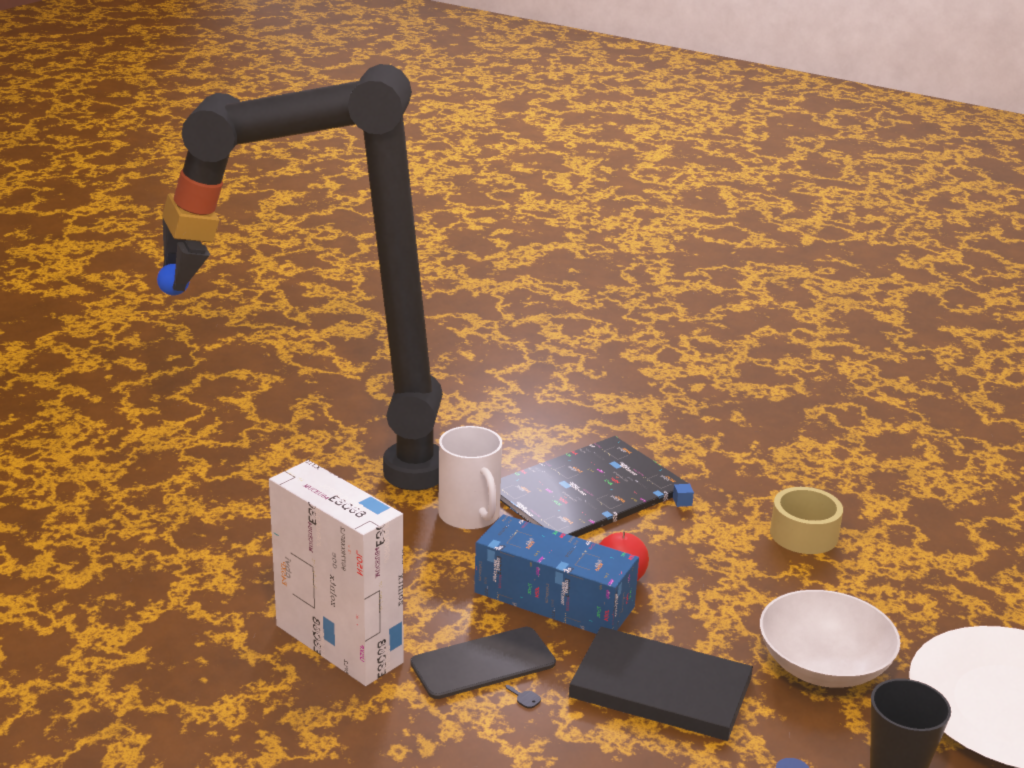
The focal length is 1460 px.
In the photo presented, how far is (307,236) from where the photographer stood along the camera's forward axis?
9.369 feet

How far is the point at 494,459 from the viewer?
1947 millimetres

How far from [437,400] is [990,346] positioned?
1.06 metres

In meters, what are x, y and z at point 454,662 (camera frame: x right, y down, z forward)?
(-0.068, 0.328, 1.721)

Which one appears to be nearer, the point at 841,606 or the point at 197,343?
the point at 841,606

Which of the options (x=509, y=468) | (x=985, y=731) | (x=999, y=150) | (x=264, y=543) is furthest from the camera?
(x=999, y=150)

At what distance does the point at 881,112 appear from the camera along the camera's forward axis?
12.089ft

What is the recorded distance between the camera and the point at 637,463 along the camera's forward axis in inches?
83.67

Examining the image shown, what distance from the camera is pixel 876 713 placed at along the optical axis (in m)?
1.54

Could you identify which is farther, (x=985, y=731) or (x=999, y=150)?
(x=999, y=150)

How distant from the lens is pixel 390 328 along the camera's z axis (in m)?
1.97

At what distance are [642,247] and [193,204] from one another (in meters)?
1.17

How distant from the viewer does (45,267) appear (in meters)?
2.69

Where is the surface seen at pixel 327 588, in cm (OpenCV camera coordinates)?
(-21.1, 23.4, 167.5)

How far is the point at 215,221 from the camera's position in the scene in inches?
75.84

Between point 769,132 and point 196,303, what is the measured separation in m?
1.57

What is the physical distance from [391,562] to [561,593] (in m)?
0.25
